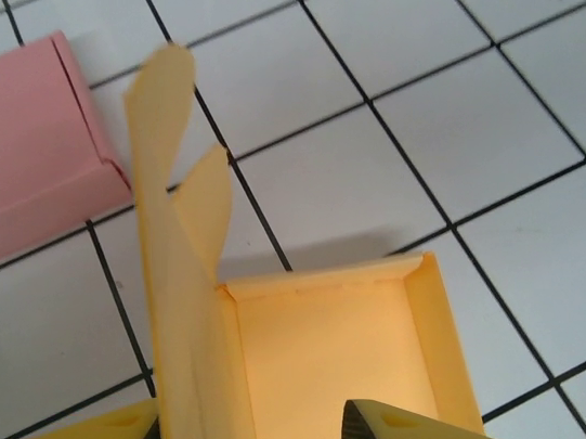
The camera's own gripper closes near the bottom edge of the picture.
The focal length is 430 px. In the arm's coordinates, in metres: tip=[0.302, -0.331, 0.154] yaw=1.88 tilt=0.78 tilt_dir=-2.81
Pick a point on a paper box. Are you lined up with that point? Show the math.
Paper box: pixel (262, 358)
Going straight down, the gripper lands at: (264, 408)
Gap right in the picture ≈ -0.001 m
Gap up in the picture ≈ 0.027 m
Picture right, in the arm's axes = (cos(yaw), sin(yaw)) = (cos(1.88), sin(1.88)) = (-0.304, 0.953)
Picture up, in the arm's axes = (-sin(yaw), cos(yaw)) = (-0.953, -0.304)
Move = gap right × picture right + gap up × picture up = -0.001 × (-0.304, 0.953) + 0.027 × (-0.953, -0.304) = (-0.025, -0.009) m
Goal = tip + move = (0.302, -0.331) + (-0.025, -0.009) = (0.277, -0.340) m
Length of the move = √((-0.025)² + (-0.009)²) = 0.027 m
Lined up (within 0.02 m)? 0.027 ≥ 0.02, so no
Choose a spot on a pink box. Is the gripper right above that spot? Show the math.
Pink box: pixel (14, 163)
Going straight down, the gripper lands at: (264, 408)
Gap right in the picture ≈ -0.139 m
Gap up in the picture ≈ 0.129 m
Picture right, in the arm's axes = (cos(yaw), sin(yaw)) = (cos(1.88), sin(1.88)) = (-0.304, 0.953)
Picture up, in the arm's axes = (-sin(yaw), cos(yaw)) = (-0.953, -0.304)
Move = gap right × picture right + gap up × picture up = -0.139 × (-0.304, 0.953) + 0.129 × (-0.953, -0.304) = (-0.081, -0.172) m
Goal = tip + move = (0.302, -0.331) + (-0.081, -0.172) = (0.221, -0.503) m
Length of the move = √((-0.081)² + (-0.172)²) = 0.190 m
Lined up (within 0.02 m)? 0.190 ≥ 0.02, so no
